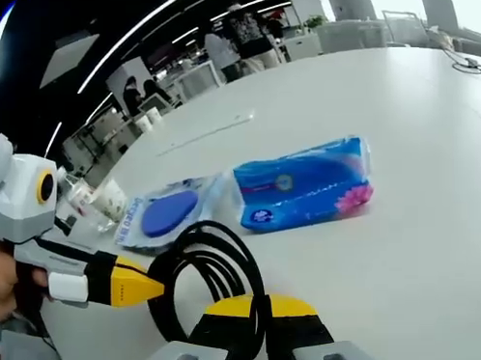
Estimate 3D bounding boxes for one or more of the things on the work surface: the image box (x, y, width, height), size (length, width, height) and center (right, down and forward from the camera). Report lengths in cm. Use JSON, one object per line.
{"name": "blue tissue pack", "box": [234, 136, 139, 96], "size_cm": [13.5, 6.4, 3.8], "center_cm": [6.1, 0.4, 18.4]}

